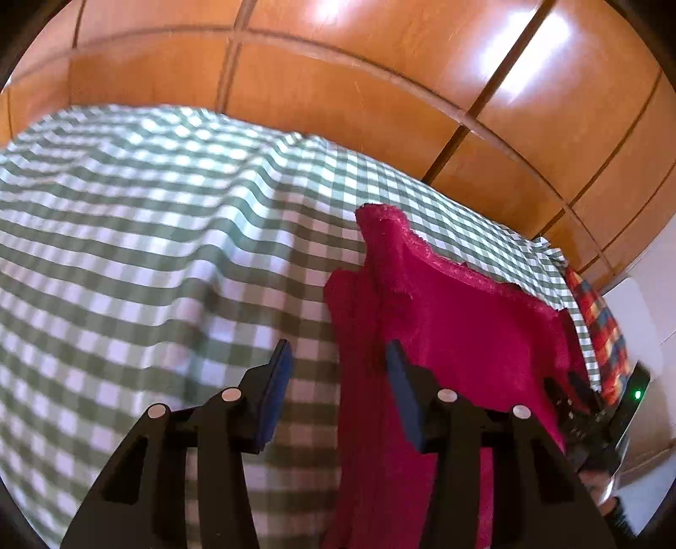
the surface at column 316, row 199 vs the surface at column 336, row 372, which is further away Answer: surface at column 316, row 199
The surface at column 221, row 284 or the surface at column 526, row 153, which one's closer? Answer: surface at column 221, row 284
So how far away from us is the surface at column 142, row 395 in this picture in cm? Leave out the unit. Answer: 10.3
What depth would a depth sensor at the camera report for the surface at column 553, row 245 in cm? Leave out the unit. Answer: 55.6
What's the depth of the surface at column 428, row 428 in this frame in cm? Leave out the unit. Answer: 6.7
